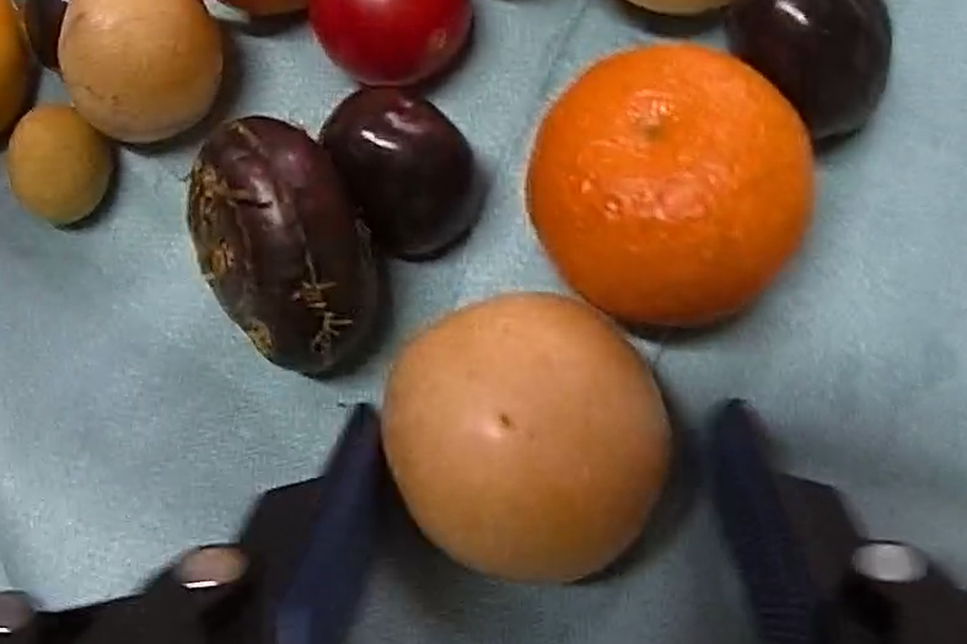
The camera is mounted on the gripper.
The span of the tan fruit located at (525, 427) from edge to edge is 40 millimetres.
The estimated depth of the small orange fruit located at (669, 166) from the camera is 103 millimetres.
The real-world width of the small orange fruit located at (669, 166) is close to 42 millimetres.
